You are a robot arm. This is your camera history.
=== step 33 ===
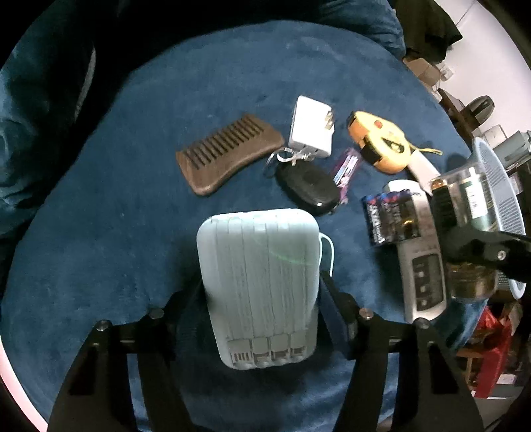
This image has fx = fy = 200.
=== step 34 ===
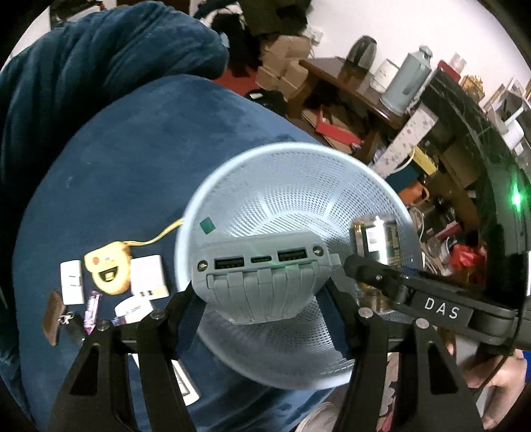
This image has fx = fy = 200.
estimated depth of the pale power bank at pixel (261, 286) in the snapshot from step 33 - 4 inches
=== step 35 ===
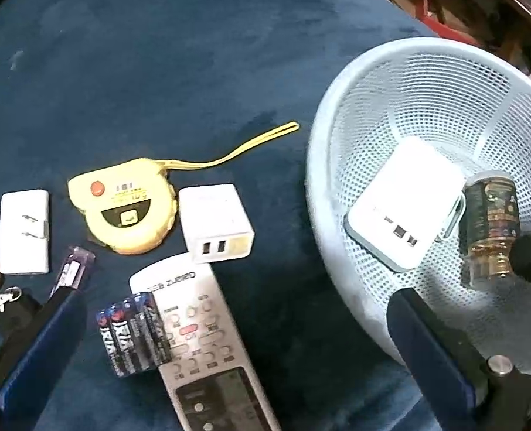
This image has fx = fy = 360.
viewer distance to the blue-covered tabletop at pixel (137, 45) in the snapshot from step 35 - 12 inches
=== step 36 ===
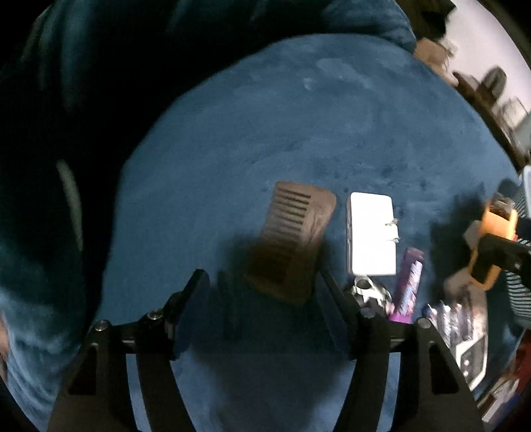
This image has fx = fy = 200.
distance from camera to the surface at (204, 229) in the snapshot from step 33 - 4 inches
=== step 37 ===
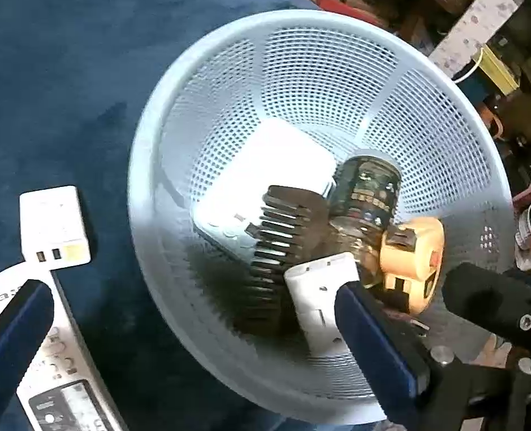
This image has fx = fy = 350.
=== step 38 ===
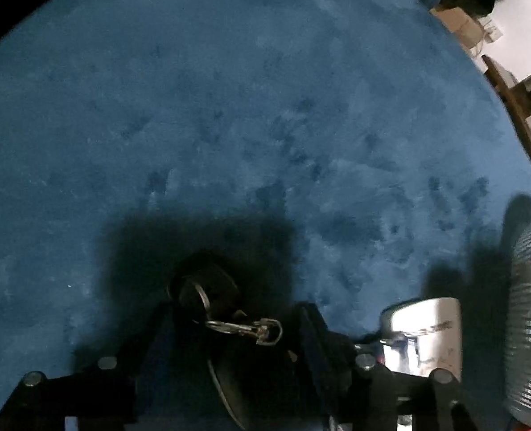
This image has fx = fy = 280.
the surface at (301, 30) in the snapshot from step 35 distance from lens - 13 inches
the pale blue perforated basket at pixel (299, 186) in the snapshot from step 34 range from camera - 11 inches
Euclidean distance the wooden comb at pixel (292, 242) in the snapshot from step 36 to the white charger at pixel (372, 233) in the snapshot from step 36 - 2 inches
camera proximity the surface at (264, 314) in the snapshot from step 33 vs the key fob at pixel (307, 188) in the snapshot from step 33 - the surface at (264, 314) in the snapshot from step 33
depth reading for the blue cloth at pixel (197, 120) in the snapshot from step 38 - 5 inches
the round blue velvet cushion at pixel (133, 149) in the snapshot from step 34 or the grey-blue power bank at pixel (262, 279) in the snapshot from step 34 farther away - the round blue velvet cushion
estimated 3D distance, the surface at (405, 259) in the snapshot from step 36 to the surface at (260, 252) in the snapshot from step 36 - 5 inches
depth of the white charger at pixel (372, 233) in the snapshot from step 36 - 5 inches
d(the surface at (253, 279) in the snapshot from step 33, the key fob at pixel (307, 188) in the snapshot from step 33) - 3 inches
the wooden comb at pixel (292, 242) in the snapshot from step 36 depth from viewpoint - 6 inches
